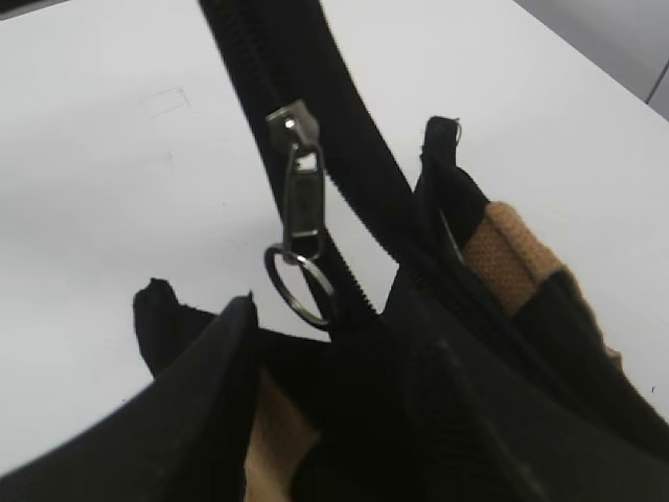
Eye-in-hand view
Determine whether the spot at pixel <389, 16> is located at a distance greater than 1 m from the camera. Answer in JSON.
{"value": false}
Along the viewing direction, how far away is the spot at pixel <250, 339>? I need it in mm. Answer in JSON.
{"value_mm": 106}
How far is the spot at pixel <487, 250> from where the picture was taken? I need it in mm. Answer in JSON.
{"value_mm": 146}
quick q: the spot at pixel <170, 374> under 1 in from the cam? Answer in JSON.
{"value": false}
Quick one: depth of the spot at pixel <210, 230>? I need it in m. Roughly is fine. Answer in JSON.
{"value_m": 0.37}
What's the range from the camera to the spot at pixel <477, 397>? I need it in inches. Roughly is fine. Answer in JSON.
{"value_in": 3}
